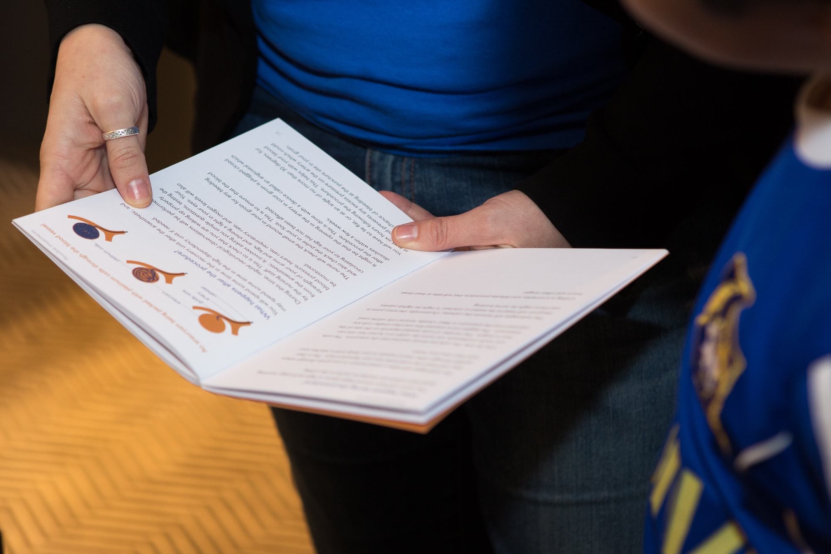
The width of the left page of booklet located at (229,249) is 127 millimetres.
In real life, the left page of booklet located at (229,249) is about 233 millimetres long.
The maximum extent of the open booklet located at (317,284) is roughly 328 millimetres.
